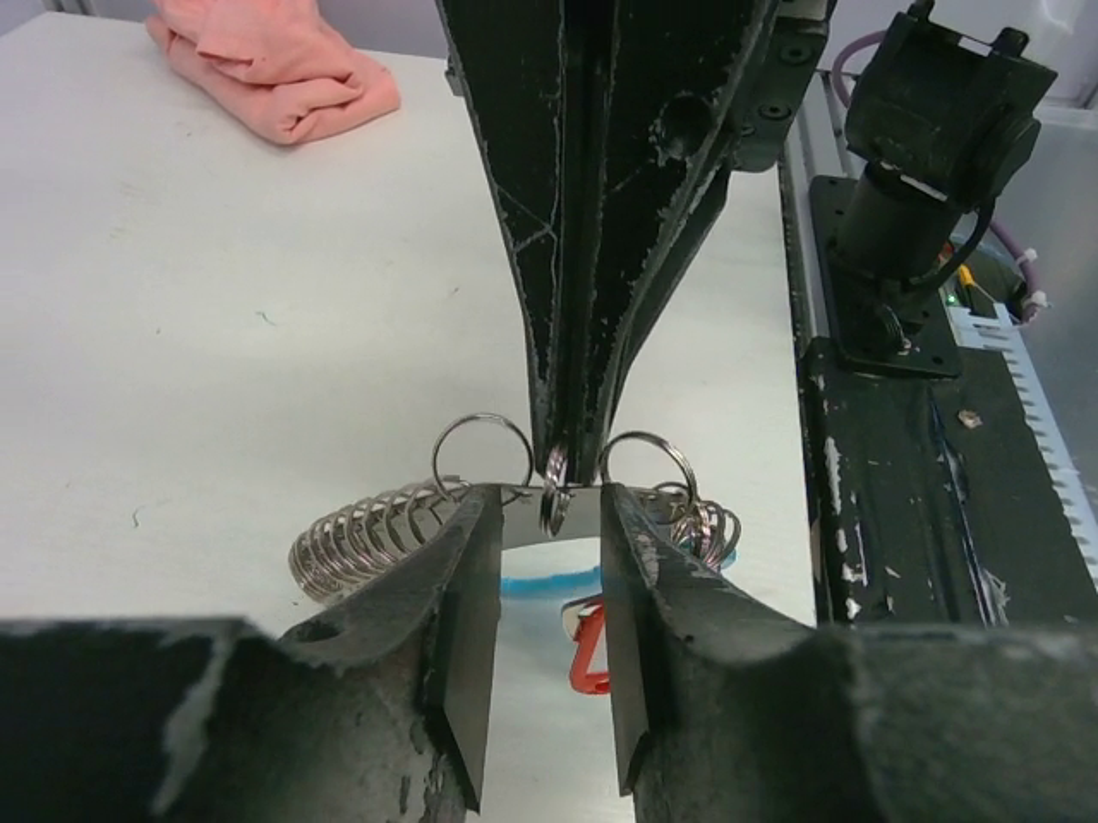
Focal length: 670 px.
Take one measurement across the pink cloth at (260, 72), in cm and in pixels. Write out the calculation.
True size ≈ 17.7 cm
Opposite edges: (177, 72), (388, 72)
Size in pixels = 388 - 177 = 211 px
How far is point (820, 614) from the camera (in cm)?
28.9
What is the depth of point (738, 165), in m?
0.15
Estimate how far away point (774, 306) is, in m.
0.42
